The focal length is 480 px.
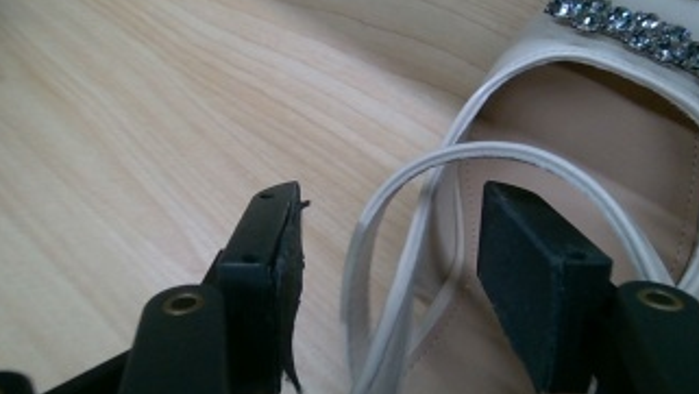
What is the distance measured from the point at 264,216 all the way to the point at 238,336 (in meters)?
0.023

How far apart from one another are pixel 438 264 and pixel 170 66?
137 mm

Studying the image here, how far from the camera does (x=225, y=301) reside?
0.236 feet

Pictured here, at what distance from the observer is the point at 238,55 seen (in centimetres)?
19.2

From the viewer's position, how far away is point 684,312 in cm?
6.5

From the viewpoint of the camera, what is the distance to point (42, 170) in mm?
202

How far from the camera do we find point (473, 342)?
0.151 metres

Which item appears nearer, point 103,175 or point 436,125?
point 436,125

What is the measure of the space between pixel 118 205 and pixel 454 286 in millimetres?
134

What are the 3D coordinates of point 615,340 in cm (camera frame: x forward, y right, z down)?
(6.7, 3.8, 2.0)

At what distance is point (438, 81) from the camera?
6.74 inches

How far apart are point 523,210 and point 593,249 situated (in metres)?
0.017

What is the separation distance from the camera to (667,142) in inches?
5.92

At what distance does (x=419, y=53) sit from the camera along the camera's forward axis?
0.574 ft

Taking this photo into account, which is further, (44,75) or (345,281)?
(44,75)

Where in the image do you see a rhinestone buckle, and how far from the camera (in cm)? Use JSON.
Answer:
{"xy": [671, 16], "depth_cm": 13.1}

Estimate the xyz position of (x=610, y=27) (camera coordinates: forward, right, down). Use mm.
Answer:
(132, 74, -48)
